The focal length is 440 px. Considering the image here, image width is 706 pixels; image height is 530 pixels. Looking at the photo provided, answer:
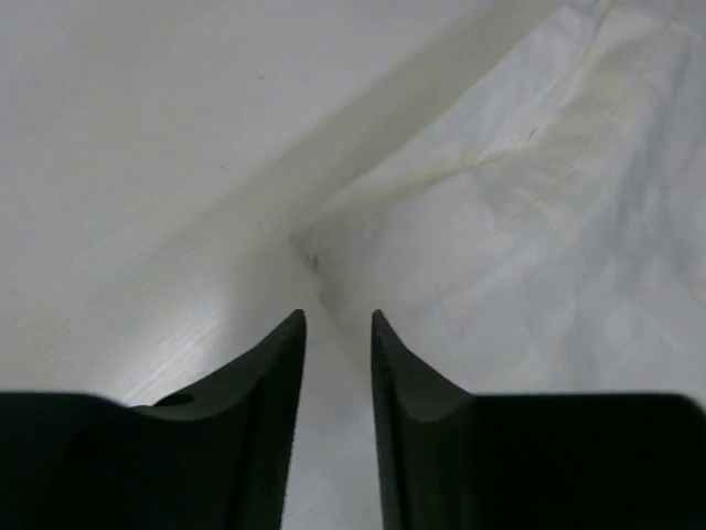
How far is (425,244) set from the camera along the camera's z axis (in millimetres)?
276

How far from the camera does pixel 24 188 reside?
24.4 cm

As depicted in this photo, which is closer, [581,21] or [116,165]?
[116,165]

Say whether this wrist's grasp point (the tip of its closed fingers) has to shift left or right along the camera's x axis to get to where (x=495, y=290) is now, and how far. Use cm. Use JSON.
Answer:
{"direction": "right", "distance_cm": 10.0}

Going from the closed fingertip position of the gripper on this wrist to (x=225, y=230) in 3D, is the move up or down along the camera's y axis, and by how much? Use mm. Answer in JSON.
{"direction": "up", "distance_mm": 40}

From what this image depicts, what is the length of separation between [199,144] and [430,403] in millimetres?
241

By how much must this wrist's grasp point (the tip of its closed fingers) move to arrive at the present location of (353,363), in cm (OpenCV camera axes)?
(0.6, 4.4, 12.8)

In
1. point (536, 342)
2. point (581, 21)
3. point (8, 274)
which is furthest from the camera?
point (581, 21)

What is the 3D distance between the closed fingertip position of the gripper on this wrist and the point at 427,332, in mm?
141

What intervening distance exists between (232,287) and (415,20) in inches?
8.63

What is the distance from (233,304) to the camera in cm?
26.4

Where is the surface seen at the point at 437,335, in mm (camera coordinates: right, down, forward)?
(54, 42, 279)

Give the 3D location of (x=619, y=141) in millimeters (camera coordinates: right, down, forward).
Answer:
(185, -88, 298)

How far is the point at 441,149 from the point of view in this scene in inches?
11.31

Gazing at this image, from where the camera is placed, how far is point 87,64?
0.834 ft

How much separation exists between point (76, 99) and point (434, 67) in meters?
0.227

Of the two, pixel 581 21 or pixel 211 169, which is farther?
pixel 581 21

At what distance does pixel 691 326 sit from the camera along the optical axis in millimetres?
322

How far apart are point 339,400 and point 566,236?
18.1cm

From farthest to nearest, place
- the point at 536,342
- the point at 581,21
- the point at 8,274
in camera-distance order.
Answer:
the point at 581,21 > the point at 536,342 > the point at 8,274

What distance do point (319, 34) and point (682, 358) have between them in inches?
13.72

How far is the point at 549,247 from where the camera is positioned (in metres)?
0.281

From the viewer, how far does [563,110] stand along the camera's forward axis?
12.08 inches

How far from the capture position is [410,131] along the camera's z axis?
11.50 inches

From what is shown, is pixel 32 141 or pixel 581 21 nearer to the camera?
pixel 32 141

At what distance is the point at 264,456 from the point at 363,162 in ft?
0.754

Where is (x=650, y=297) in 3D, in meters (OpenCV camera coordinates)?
(0.217, 0.021, 0.314)
